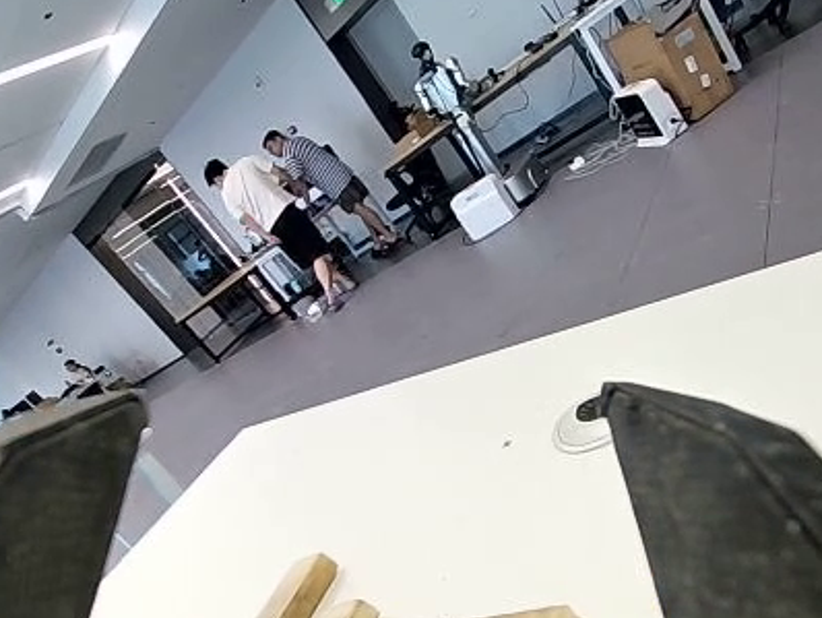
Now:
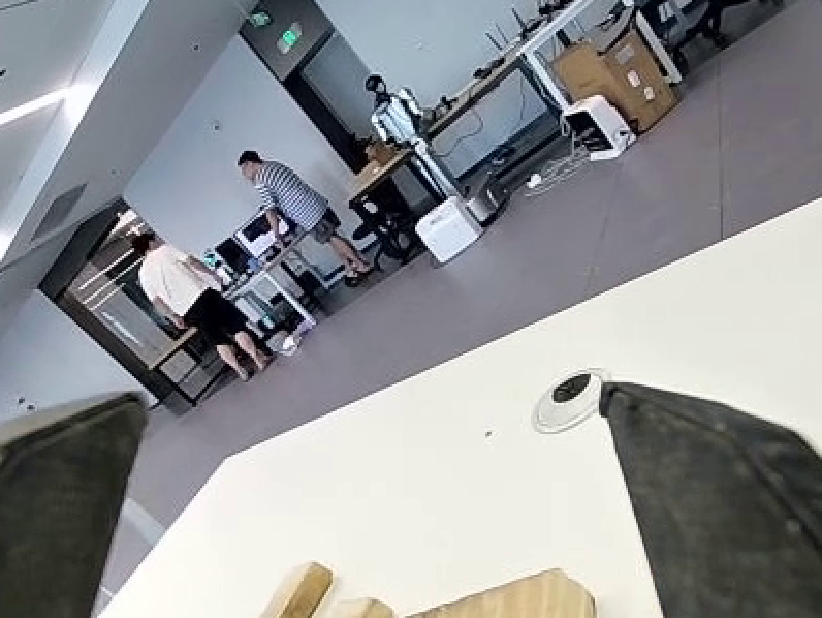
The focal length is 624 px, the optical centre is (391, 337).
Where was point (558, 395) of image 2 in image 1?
[582, 413]
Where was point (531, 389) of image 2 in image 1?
[555, 402]
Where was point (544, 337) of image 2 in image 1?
[572, 347]
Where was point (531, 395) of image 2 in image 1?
[554, 409]
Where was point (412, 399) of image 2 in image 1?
[432, 394]
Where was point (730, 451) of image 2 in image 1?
on the gripper
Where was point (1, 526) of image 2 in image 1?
on the gripper
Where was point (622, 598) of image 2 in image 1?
out of view
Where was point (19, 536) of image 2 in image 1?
on the gripper
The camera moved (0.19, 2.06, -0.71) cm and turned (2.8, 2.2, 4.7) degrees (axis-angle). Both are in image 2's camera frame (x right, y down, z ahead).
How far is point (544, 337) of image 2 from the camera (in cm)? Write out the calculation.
Same point in image 1: (572, 347)
Lens distortion: small
Without the rotation = (572, 347) rotated by (-2.8, -2.2, -4.7) degrees = (548, 363)
Parallax in y = 363 − 337 = 26 px
Pixels from centre = 363 − 337 = 26 px
Depth = (focal length × move down − pixels from centre × move ahead) ÷ parallax = (624 × 2.06 − 26 × (-0.71)) ÷ 26 = (1285.44 − (-18.46)) ÷ 26 = 1303.9 ÷ 26 = 50.2 cm
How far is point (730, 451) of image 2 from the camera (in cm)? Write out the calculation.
Same point in image 1: it moves with the camera, so can't triangulate
Depth ≈ 6.8 cm
